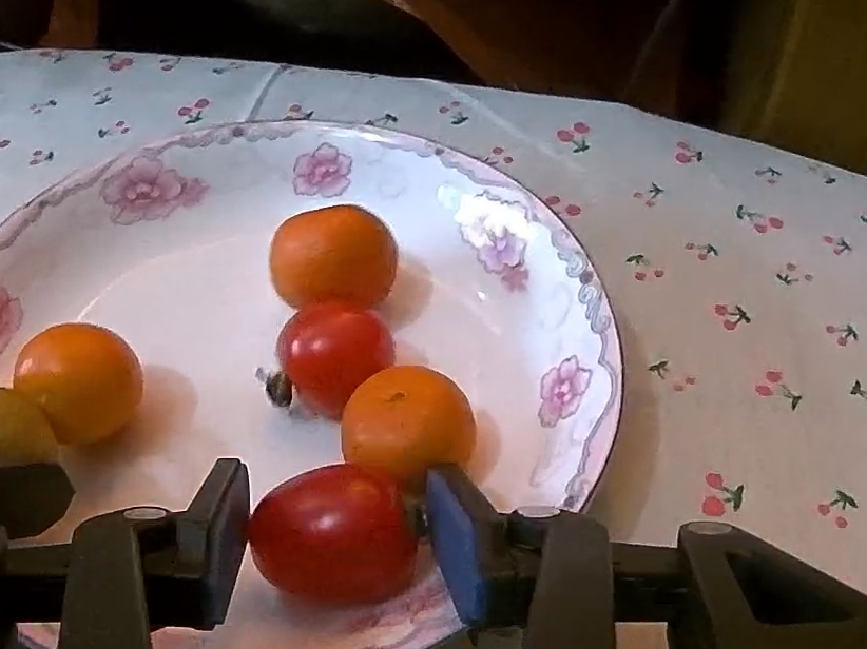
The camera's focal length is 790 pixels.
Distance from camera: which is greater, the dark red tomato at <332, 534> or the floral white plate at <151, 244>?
the floral white plate

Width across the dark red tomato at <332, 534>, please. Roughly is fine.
0.03 metres

